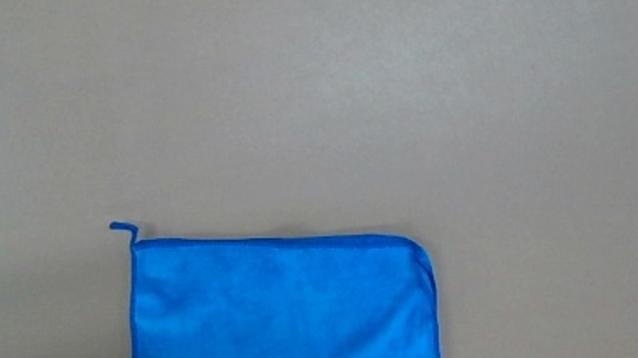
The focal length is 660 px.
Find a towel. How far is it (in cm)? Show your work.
Position in the image: (284, 311)
Edge pixels: (130, 306), (437, 313)
Span in pixels = sqrt((437 - 130)^2 + (313 - 306)^2) = 307 px
True span ≈ 29.8 cm
Depth = focal length * true span / span in pixels = 660 * 29.8 / 307 = 64.1 cm
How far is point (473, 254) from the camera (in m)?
0.643
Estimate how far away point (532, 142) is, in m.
0.636
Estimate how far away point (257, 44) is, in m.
0.613
